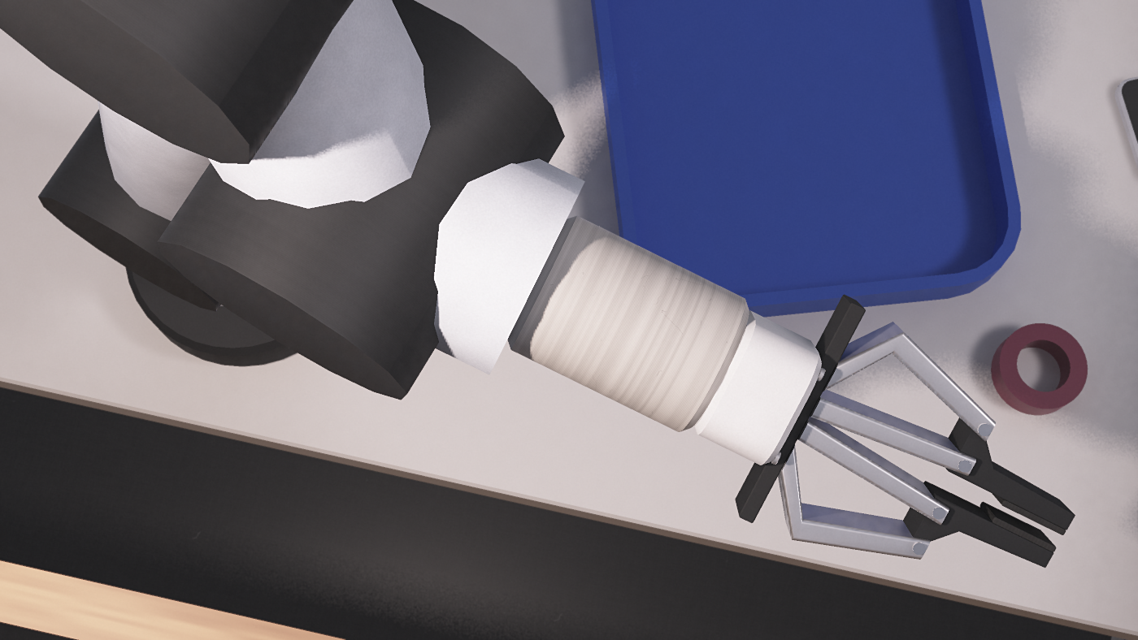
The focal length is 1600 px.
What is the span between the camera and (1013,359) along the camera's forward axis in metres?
0.954

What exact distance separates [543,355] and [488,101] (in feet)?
0.305

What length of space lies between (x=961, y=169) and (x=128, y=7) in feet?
2.246

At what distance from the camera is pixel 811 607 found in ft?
5.167

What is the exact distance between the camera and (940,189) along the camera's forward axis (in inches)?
39.30

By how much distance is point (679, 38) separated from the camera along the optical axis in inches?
40.23

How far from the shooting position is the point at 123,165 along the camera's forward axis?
2.301ft

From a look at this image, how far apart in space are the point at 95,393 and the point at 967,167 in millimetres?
555

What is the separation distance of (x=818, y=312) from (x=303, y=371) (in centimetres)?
31.6

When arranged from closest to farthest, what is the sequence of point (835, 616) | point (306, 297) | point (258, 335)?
1. point (306, 297)
2. point (258, 335)
3. point (835, 616)

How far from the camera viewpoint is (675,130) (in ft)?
3.299

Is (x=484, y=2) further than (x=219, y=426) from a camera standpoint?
Yes

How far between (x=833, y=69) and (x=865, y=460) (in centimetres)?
49.3

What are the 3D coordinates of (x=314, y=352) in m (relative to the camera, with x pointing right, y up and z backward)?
(-0.094, -0.012, -0.593)

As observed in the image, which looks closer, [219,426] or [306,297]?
[306,297]

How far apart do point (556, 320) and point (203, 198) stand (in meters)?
0.128

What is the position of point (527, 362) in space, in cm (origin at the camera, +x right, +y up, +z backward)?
(-2.5, -2.6, -96.9)

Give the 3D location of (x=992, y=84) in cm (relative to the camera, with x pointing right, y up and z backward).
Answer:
(26.3, 14.6, -98.9)

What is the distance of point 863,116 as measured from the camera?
1.010 meters

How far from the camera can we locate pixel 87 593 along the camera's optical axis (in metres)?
0.553

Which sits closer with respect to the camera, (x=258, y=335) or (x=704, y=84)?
(x=258, y=335)

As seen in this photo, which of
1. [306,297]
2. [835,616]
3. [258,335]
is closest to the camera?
[306,297]

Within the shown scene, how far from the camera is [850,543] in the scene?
1.913 feet
